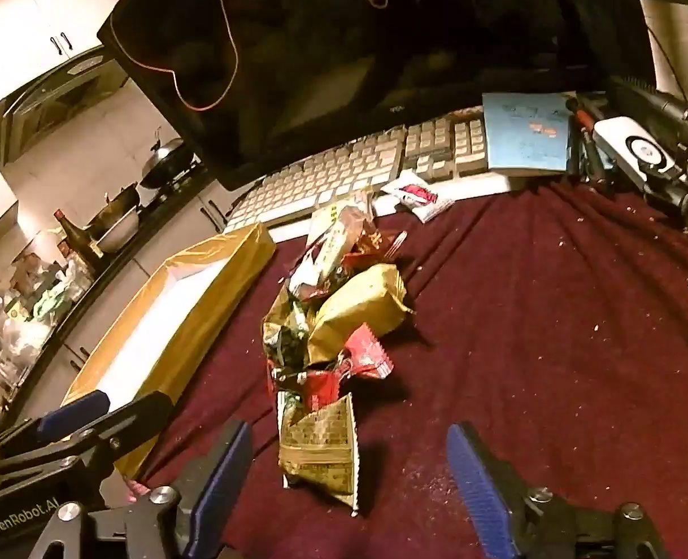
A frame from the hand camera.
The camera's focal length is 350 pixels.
Camera distance of the point at x=332, y=461? Measure in mm. Answer in a sentence.
Answer: I'd estimate 140 mm.
So how much further back is the point at x=65, y=241 than the point at x=274, y=99, then? Measure in mm. Tell me briefly.
Answer: 502 mm behind.
What's the camera's distance to the point at x=513, y=243? Measure in mm. Tell me briefly.
Answer: Depth: 232 mm.
Of the point at x=200, y=209 and the point at x=100, y=431, which lies nearer to the camera? Tell me briefly.
Answer: Going with the point at x=100, y=431.
Report the depth value at the point at x=283, y=447. Measure in mm. Tell me briefly.
Answer: Depth: 147 mm.
